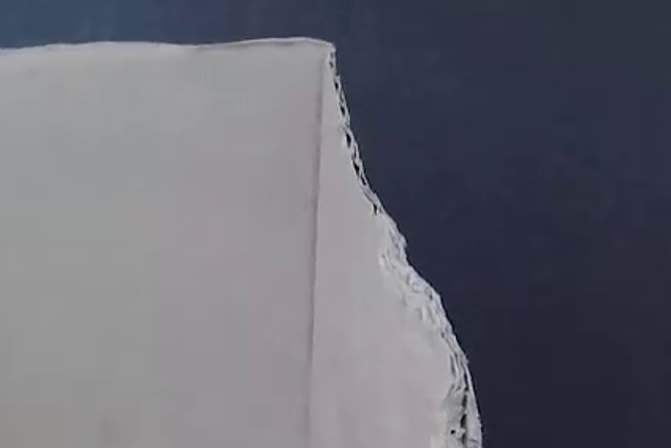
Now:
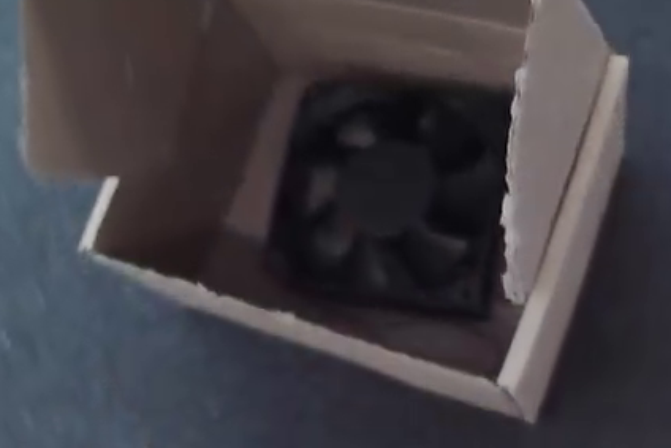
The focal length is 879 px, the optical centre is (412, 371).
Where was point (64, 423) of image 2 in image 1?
out of view
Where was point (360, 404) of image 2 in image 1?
out of view
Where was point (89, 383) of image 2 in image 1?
out of view
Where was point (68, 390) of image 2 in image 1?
out of view
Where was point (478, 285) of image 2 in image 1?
out of view
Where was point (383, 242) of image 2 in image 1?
out of view
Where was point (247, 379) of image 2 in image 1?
out of view
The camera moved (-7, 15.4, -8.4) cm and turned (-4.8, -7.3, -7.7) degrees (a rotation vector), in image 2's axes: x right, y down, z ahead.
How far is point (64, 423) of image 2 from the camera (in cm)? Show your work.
Same point in image 1: out of view, so can't triangulate
Estimated depth ≈ 40.1 cm
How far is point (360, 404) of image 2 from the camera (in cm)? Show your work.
Same point in image 1: out of view, so can't triangulate
Estimated depth ≈ 37.0 cm
